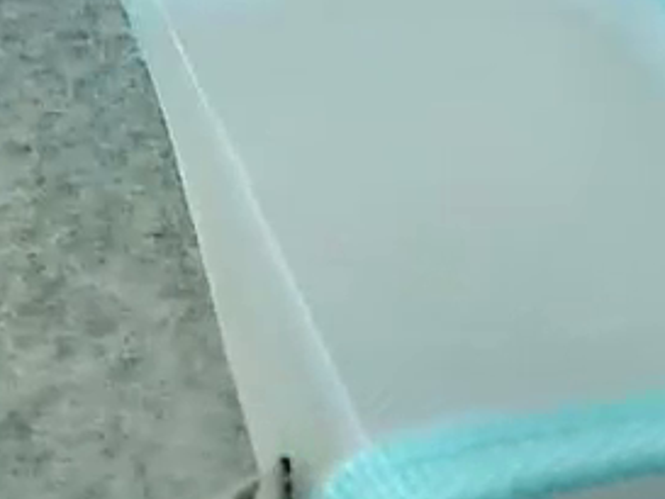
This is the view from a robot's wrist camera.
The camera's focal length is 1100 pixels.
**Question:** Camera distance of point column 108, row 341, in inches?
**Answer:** Around 9.3 in.

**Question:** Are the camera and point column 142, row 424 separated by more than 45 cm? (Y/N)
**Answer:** N

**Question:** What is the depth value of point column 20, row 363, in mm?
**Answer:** Point column 20, row 363 sits about 231 mm away.

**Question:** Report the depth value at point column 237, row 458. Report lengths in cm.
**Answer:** Close to 21.5 cm.

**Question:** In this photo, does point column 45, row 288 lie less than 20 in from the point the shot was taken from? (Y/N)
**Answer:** Y

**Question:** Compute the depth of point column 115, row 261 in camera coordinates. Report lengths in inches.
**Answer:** It's about 9.9 in away.

